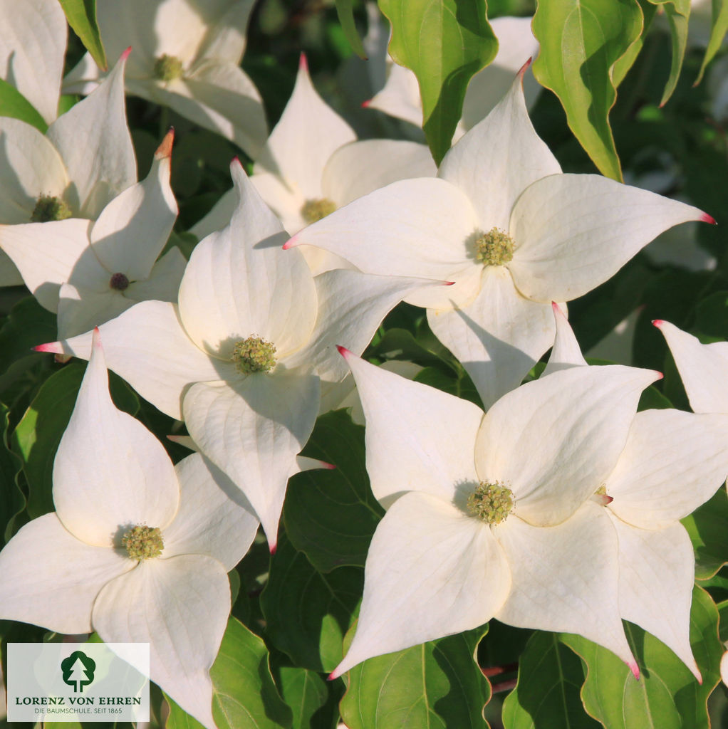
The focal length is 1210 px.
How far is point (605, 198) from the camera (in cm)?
27.1
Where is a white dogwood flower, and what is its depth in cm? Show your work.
Position in the image: (498, 241)
Opposite edges: (288, 247), (711, 218)
Size in pixels = √((711 - 288)² + (247 - 218)²) = 424 px
Actual size ≈ 9.8 cm
Depth = focal length · actual size / size in pixels = 1210 · 9.8 / 424 = 28.0 cm
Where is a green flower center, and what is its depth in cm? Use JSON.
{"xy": [490, 503], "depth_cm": 25.4}
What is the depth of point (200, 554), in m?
0.259
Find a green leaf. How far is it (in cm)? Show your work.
Position in the image: (333, 497)
Opposite edges: (328, 571), (338, 411)
Size in pixels = √((338 - 328)² + (571 - 411)²) = 160 px
Actual size ≈ 3.6 cm
Depth = focal length · actual size / size in pixels = 1210 · 3.6 / 160 = 27.2 cm
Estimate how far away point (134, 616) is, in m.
0.253
